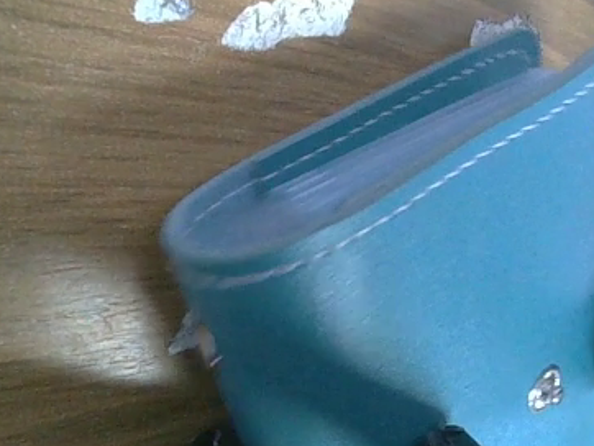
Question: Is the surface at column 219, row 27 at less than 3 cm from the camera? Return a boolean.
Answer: False

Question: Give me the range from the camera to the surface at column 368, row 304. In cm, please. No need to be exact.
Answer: 7 cm

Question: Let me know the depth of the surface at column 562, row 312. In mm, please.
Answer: 103 mm

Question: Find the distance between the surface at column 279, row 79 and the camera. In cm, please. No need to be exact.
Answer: 8 cm

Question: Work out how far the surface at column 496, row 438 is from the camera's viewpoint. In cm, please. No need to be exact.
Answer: 10 cm

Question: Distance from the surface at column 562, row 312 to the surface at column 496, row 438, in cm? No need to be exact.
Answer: 2 cm

